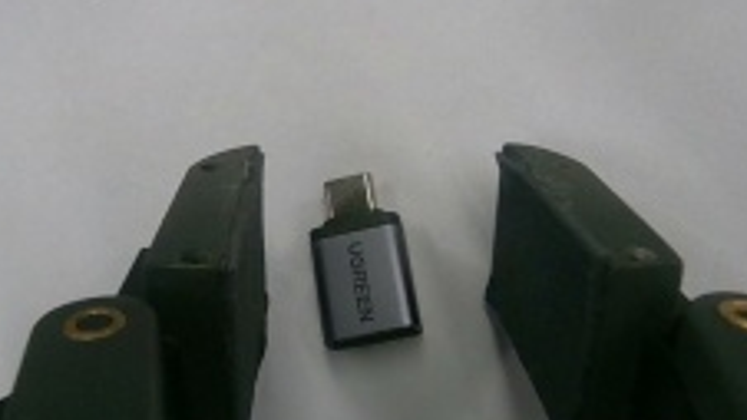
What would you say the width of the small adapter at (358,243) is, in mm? 13
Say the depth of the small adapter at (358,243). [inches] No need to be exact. 4
